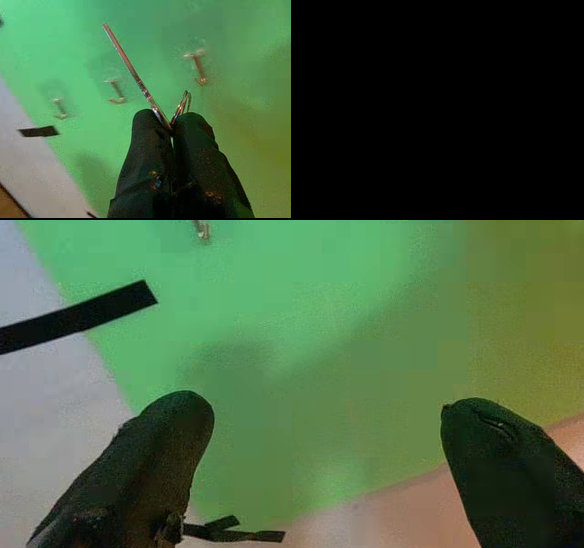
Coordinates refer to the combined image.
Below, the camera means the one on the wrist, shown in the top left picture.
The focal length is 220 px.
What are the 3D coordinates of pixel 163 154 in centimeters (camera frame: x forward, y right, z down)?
(6.9, 0.6, 1.4)

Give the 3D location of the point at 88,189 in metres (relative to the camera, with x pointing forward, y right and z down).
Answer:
(0.397, -0.100, 0.143)

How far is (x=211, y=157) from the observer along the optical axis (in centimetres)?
6.7

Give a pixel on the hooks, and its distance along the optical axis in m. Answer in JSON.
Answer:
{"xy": [198, 66], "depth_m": 0.175}

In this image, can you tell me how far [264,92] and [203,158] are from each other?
120 millimetres

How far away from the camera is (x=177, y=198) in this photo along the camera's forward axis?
0.211 ft

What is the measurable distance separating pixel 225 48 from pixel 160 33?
0.05 meters

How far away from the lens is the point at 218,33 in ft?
0.51

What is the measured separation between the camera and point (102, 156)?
319mm

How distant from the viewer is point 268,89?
15.7 centimetres

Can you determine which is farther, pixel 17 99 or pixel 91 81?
pixel 17 99

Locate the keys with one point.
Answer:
[141,86]

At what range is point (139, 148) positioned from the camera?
0.07 m

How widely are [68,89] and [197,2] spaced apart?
0.637ft

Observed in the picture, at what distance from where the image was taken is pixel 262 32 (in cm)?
14.0

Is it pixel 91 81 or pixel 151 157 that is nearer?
pixel 151 157

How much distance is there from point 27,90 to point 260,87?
31.5cm

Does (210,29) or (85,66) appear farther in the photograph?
(85,66)

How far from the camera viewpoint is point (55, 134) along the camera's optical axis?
0.35m
